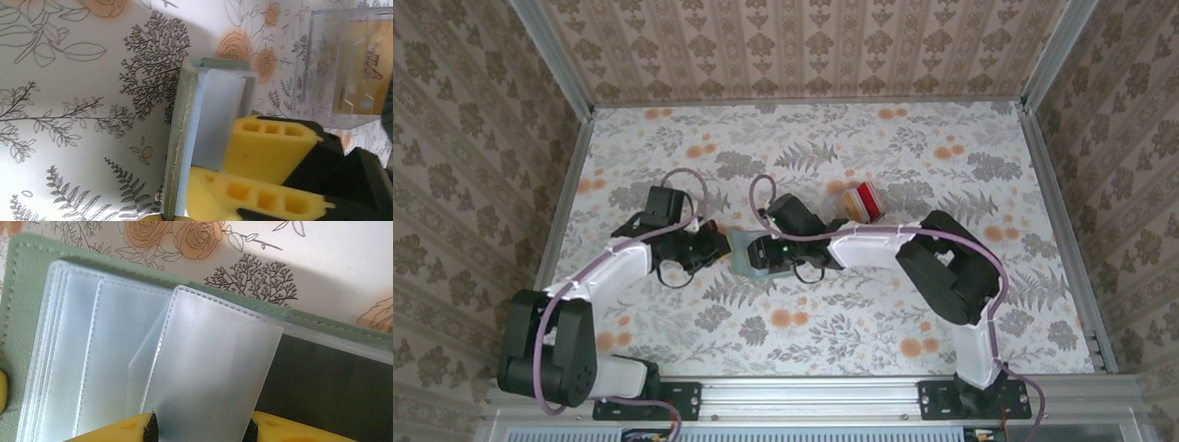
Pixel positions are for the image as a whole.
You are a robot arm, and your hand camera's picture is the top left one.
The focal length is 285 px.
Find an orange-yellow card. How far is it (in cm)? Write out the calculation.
Position in the image: (360, 61)
Opposite edges: (359, 113), (370, 20)
Apparent size = √((370 − 359)² + (113 − 20)²) = 94 px
True size ≈ 8.4 cm
Depth = focal length × true size ÷ apparent size = 285 × 8.4 ÷ 94 = 25.5 cm
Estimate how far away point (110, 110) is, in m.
0.147
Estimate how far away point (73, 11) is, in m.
0.123
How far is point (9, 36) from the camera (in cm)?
11.0
